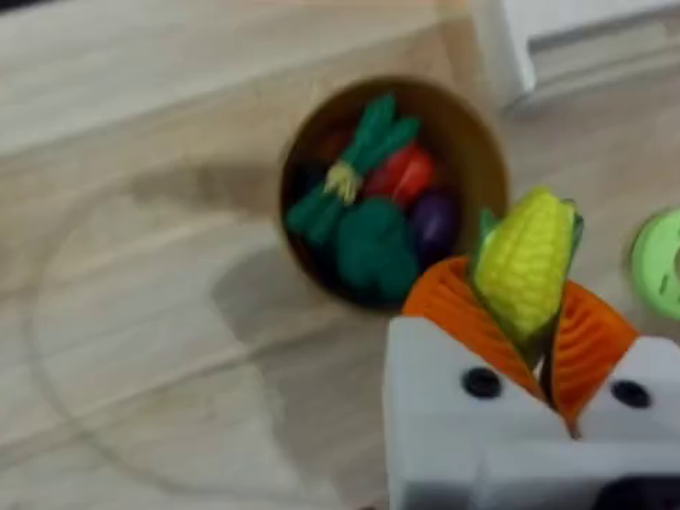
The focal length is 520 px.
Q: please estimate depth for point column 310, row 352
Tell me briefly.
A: 38.7 cm or so.
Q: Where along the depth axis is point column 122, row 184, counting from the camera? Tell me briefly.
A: It's roughly 37.5 cm from the lens.
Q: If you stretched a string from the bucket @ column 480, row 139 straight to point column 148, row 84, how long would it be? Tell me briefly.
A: My estimate is 23.8 cm.
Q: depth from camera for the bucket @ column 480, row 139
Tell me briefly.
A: I'd estimate 30.9 cm.
